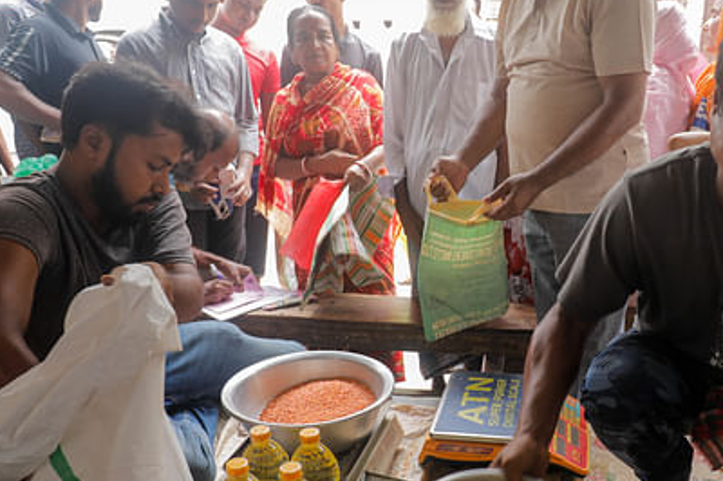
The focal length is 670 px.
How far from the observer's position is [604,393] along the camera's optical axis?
4.00 ft

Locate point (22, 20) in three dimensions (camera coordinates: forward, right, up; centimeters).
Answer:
(284, -120, 78)

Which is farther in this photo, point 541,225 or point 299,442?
point 541,225

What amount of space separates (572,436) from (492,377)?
32 centimetres

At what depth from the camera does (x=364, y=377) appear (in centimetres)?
168

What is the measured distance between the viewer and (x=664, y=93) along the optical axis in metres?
2.80

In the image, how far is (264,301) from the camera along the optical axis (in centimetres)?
232

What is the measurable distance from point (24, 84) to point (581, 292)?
7.71 ft

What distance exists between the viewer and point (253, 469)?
50.9 inches

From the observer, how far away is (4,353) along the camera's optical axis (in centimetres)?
131

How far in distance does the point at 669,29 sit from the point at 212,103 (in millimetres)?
1965

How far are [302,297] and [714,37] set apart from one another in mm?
2492

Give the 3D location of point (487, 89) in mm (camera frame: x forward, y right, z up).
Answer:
(2749, 521, 597)

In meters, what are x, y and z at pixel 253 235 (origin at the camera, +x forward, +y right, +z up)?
(3.71, -0.53, 0.00)

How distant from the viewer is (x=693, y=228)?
1110 millimetres

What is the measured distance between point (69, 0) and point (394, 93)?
1.26 m

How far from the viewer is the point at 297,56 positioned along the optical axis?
3.08 metres

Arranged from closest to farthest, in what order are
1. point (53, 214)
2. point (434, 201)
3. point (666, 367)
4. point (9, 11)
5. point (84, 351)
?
1. point (84, 351)
2. point (666, 367)
3. point (53, 214)
4. point (434, 201)
5. point (9, 11)

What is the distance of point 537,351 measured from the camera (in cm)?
118

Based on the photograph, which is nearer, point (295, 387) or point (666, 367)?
point (666, 367)

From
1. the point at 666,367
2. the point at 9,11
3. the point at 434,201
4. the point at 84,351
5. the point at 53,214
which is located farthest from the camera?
the point at 9,11

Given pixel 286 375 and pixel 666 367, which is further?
pixel 286 375

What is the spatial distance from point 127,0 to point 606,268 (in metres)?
8.03
